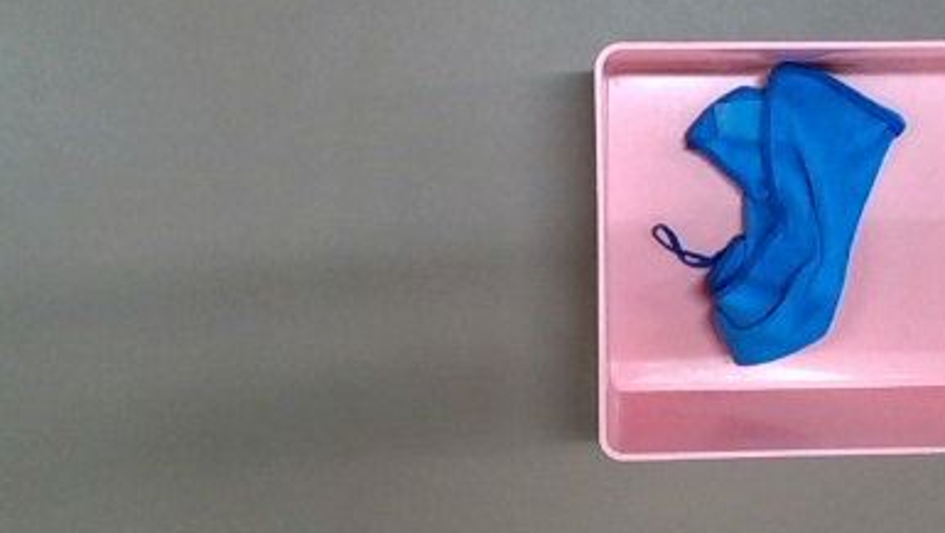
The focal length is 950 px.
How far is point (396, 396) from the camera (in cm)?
65.6
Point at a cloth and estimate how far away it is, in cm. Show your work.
Position in the image: (801, 146)
Opposite edges: (719, 332), (818, 70)
Span in pixels = sqrt((818 - 719)**2 + (332 - 70)**2) = 280 px
Real span ~ 17.7 cm
Depth = focal length * real span / span in pixels = 950 * 17.7 / 280 = 60.1 cm
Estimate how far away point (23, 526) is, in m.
0.669
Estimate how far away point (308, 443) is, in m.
0.660
